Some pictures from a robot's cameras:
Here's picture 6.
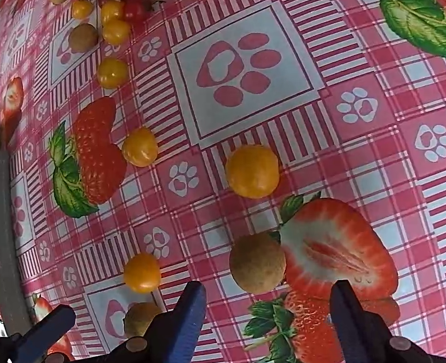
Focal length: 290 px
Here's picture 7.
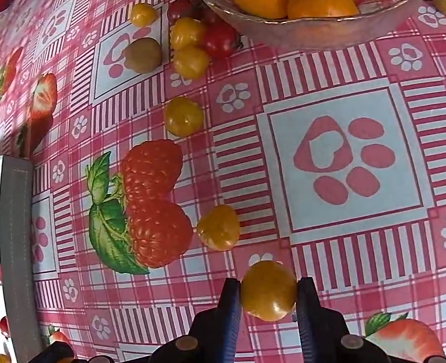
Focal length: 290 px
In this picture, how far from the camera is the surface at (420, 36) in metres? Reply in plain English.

It's about 0.121 metres away.

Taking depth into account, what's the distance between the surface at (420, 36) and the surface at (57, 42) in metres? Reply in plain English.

Roughly 0.331 metres in a straight line.

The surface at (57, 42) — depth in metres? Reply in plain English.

The camera is 0.260 metres from the surface at (57, 42).

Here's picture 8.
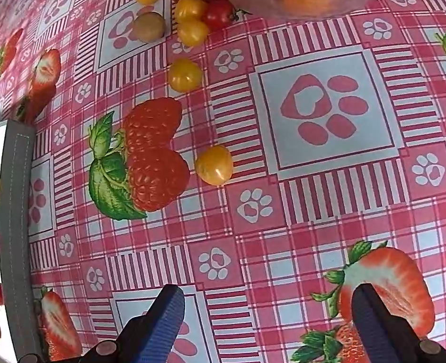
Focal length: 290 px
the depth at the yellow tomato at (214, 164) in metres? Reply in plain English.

Its depth is about 0.152 metres.

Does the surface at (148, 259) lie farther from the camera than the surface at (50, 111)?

No.

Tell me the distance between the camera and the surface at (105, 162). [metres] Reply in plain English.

About 0.201 metres.

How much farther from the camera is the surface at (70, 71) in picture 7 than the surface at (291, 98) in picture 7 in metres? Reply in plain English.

Around 0.091 metres, I think.

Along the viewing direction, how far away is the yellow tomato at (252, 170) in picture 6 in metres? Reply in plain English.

About 0.125 metres from the camera.

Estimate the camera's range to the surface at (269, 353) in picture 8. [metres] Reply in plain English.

Looks like 0.144 metres.

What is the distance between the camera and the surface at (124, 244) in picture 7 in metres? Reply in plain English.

Maybe 0.175 metres.

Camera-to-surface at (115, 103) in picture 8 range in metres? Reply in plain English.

0.207 metres, roughly.

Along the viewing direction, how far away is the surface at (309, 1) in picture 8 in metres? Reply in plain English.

Around 0.121 metres.

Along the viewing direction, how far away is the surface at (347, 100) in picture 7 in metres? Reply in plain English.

0.133 metres.

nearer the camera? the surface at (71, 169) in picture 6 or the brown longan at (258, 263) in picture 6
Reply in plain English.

The closer one is the brown longan at (258, 263) in picture 6.

